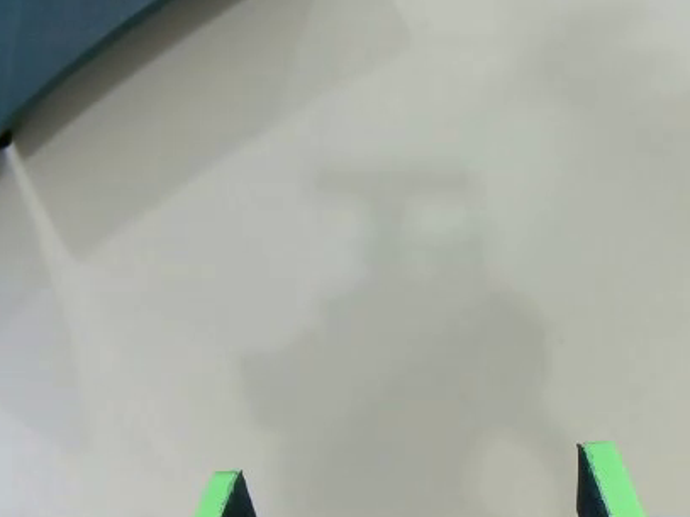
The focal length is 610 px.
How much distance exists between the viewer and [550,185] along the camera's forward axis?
0.303m

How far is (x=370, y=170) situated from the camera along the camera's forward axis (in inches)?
12.21

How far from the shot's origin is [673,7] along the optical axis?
29.1 centimetres

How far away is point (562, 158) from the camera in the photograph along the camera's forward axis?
11.88 inches

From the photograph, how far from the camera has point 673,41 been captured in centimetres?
29.2

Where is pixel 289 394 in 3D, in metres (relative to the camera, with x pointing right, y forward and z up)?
(-0.030, 0.320, -0.071)

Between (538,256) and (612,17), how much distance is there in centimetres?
13.9

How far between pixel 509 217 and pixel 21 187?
0.903ft

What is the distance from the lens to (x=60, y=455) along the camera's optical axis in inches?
13.11

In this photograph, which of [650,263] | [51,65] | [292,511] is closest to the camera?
[51,65]

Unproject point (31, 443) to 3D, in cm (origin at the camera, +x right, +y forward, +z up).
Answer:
(-19.6, 33.4, -10.9)

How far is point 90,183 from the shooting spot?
322 mm

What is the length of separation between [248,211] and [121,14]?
11.9 cm

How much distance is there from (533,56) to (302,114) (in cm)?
12.4

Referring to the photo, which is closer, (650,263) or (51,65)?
(51,65)

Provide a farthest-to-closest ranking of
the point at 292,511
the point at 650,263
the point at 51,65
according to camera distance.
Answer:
the point at 292,511, the point at 650,263, the point at 51,65

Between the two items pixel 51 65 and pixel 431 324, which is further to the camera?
pixel 431 324

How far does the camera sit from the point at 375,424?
0.317 m

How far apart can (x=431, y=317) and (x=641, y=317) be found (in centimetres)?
11.5

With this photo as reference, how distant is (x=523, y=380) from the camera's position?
1.015 ft

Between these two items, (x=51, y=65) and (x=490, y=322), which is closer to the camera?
(x=51, y=65)

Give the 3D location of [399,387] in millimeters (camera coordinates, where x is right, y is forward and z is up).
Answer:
(28, 315, -67)

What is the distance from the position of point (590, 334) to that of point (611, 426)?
0.054 meters
